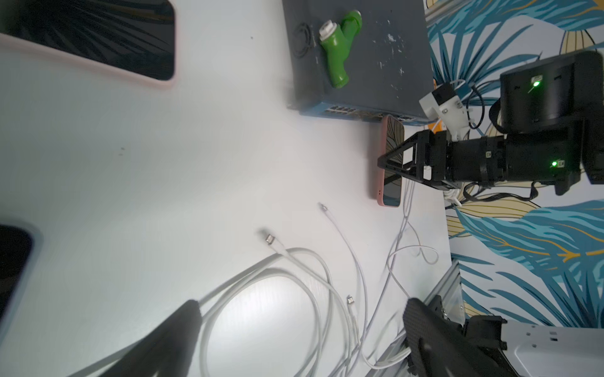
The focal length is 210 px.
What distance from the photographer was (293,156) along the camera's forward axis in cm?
27.1

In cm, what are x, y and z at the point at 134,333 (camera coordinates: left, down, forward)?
(12.4, 10.1, 15.6)

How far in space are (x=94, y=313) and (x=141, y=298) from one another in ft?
0.083

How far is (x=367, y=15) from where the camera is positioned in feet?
1.116

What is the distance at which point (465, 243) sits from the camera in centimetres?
67.2

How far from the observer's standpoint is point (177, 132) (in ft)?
0.610

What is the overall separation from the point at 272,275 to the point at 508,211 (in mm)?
704

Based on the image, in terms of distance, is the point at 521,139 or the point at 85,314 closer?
the point at 85,314

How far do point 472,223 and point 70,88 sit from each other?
86.8 centimetres

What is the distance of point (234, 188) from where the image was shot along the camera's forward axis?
21.6 centimetres

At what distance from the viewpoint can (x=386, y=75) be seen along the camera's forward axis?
36.8cm

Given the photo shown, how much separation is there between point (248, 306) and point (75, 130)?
7.62 inches

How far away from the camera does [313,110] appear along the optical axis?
0.278 meters

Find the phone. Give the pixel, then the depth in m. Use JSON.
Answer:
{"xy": [391, 193], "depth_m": 0.379}

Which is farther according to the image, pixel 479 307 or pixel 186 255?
pixel 479 307

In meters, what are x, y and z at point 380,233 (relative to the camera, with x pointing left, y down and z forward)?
(-0.148, 0.080, 0.394)

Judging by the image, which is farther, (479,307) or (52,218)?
(479,307)

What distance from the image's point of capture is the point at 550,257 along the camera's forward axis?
1.766 feet
